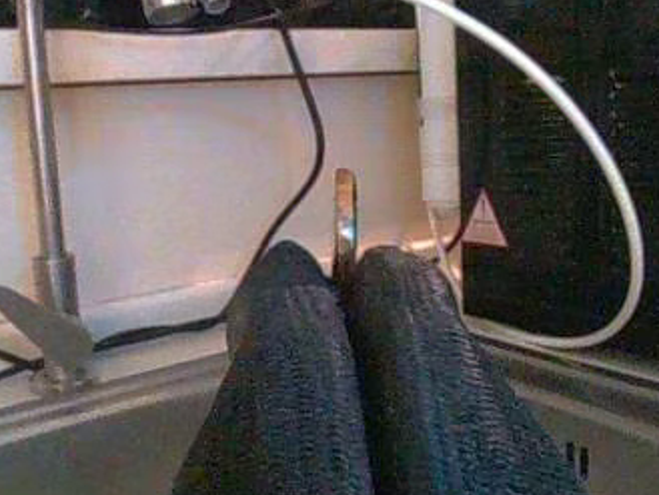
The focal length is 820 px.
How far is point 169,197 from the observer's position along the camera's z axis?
634mm

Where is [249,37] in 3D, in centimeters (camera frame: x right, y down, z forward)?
(-6.3, -16.4, 62.8)

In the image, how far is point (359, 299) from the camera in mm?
89

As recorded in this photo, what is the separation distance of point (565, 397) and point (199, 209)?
1.031 ft

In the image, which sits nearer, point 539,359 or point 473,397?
point 473,397

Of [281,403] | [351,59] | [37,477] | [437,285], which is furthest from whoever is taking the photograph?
[351,59]

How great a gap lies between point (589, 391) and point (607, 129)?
16.8 cm

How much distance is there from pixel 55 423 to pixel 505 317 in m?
0.34

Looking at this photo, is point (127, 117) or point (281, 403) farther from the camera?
point (127, 117)

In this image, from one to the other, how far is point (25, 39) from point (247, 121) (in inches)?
8.57

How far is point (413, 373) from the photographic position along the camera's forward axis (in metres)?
0.07

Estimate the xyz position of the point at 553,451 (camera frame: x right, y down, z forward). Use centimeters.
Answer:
(1.9, 1.7, 6.9)

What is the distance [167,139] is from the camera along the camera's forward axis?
62.8 cm

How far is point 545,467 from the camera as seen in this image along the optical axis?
6.5 centimetres

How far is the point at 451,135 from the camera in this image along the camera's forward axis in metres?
0.65

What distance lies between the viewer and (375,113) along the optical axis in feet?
2.48

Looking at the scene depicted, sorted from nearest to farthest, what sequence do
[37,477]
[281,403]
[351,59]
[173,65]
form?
[281,403], [37,477], [173,65], [351,59]

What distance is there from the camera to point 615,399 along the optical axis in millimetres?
503

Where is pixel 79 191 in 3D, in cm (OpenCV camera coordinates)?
(-18.6, -4.1, 58.8)

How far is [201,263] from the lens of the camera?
2.169ft

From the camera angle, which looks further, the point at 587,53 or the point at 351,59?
the point at 351,59

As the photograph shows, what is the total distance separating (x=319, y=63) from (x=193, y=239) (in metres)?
0.19

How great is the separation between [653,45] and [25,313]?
1.357ft
